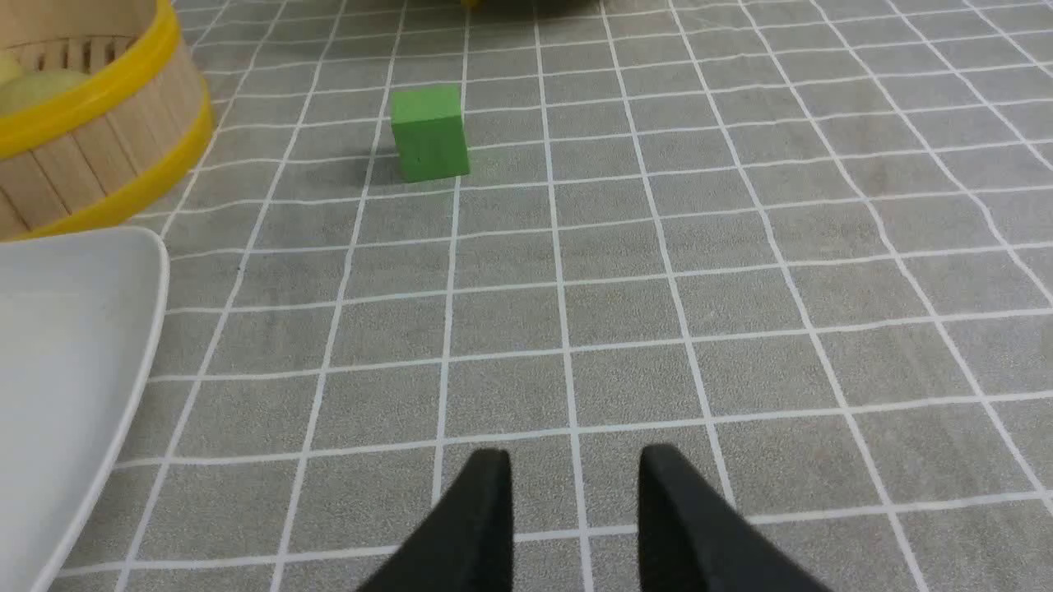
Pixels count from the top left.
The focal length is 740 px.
Which is closer to the camera if you compare the plate at pixel 66,371 and the cube at pixel 427,131? Reply in plain English.
=> Out of the plate at pixel 66,371 and the cube at pixel 427,131, closest to the camera is the plate.
Please work out how wide the cube at pixel 427,131 is. (Unit: inches) Reply in plain English.
=> A gripper closing on the cube at pixel 427,131 needs an opening of about 1.4 in.
Looking at this photo, what's the depth of the basket at pixel 81,155, in inches? Reply in plain English.
=> The basket at pixel 81,155 is at a depth of 14.2 in.
